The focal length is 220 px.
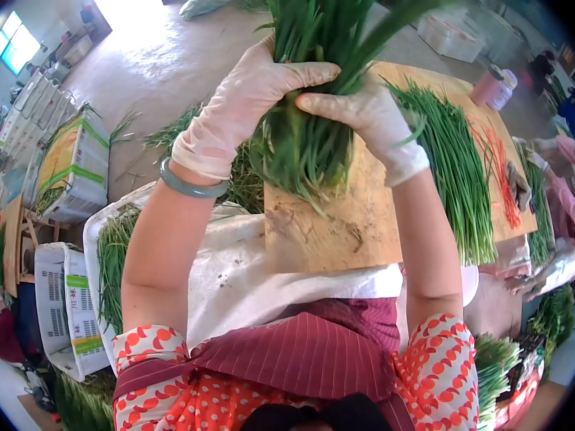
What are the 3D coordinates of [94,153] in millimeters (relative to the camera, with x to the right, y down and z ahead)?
(-1124, -363, 881)

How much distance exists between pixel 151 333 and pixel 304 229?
31.6 cm

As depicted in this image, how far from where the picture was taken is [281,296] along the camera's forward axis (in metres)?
0.361

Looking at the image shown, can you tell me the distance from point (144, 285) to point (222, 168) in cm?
14.0

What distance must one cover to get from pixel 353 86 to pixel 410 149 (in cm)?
7.7

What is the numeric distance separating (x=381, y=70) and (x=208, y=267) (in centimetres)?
72.3

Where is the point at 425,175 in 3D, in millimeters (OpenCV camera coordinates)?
(136, -39, 183)

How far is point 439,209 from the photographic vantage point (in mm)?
192

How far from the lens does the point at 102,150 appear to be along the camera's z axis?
3.212 ft

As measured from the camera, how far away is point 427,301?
22.0 centimetres

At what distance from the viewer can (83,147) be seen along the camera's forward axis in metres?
0.777

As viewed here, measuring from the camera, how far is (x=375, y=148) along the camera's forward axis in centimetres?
19.0

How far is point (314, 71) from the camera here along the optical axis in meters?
0.146

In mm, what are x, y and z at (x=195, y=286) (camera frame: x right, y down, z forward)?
(-187, 146, 409)

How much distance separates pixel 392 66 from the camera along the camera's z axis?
530 mm

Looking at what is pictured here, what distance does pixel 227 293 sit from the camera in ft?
1.317

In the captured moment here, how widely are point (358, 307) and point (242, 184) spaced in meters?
0.597

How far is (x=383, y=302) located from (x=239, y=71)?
1.430 feet

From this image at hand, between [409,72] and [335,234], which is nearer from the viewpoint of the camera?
[335,234]
